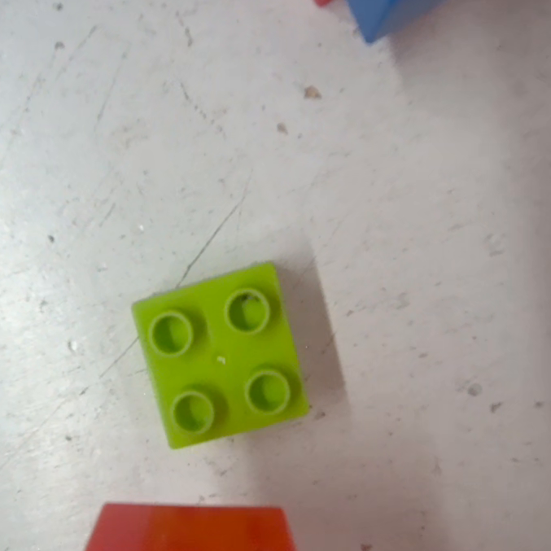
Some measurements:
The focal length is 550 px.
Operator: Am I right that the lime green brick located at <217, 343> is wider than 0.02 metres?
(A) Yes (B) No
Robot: A
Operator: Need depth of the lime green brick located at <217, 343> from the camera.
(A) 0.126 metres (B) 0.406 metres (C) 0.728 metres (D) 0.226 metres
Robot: A
